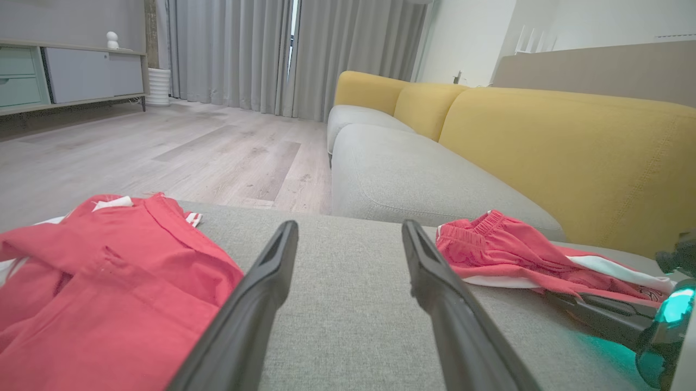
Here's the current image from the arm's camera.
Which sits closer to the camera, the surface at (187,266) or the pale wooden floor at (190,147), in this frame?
The nearer one is the surface at (187,266).

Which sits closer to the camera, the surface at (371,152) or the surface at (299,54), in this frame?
The nearer one is the surface at (371,152).

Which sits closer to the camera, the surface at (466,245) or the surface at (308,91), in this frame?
The nearer one is the surface at (466,245).

